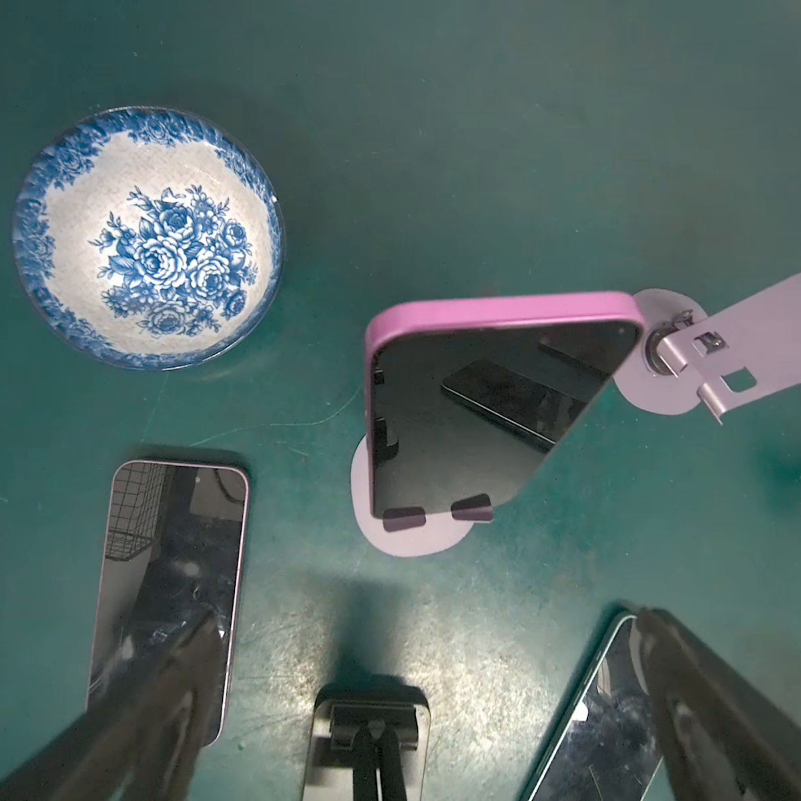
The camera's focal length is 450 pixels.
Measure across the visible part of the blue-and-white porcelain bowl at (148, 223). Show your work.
Real size ≈ 11.8 cm
Opposite edges: (140, 369), (154, 108)
Size in the image = √((154 − 140)² + (369 − 108)²) = 261 px
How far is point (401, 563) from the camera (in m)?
0.279
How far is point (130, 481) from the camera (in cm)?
24.9
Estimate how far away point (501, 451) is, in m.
0.164
